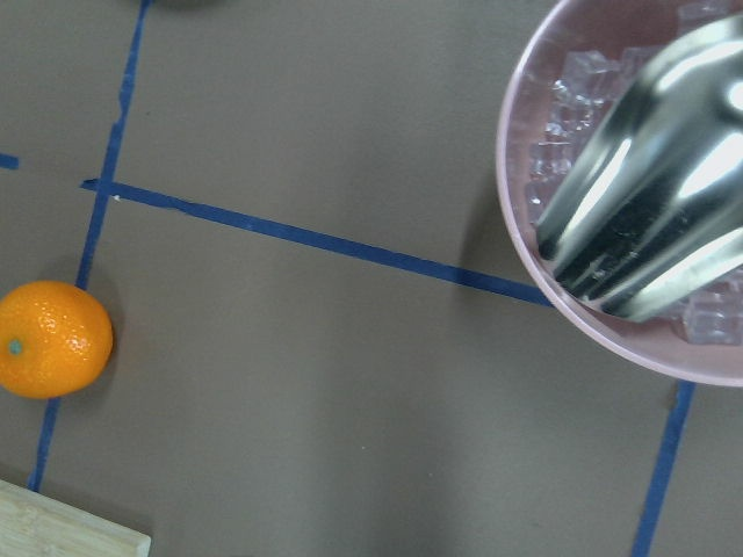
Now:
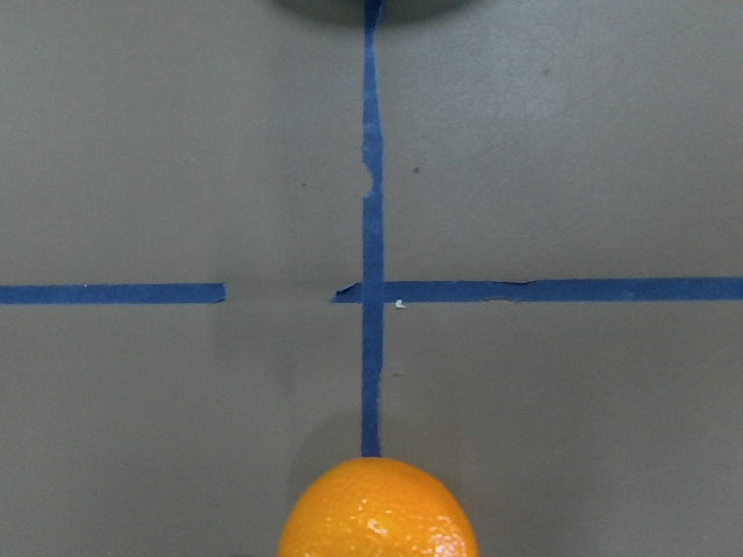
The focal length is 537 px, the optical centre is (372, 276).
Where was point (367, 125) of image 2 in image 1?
[126, 75]
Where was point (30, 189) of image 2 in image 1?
out of view
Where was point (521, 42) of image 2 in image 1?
[232, 43]
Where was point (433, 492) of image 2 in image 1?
[86, 308]
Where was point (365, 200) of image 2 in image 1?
[114, 125]
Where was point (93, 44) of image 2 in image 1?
out of view
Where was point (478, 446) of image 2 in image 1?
[141, 296]
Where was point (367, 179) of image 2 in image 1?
[118, 111]
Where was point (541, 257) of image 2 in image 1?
[206, 189]
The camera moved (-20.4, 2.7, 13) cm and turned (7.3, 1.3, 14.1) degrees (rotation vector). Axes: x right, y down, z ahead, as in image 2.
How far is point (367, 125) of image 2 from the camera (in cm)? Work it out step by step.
Match in image 1: (126, 75)
Lens distortion: small
Without the rotation = (126, 75) rotated by (-7.3, -1.3, -14.1) degrees = (86, 212)
Disparity in x = 86 - 367 = -281 px
Pixels from centre = 86 - 372 = -286 px
Depth = (focal length * move right - pixels from centre * move ahead) / disparity = (537 * (-20.4) - (-286) * 13) / (-281) = (-10954.8 - (-3718)) / (-281) = -7236.8 / (-281) = 25.8 cm
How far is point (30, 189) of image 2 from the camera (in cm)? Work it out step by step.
Match in image 1: out of view, so can't triangulate
Depth: about 28.6 cm
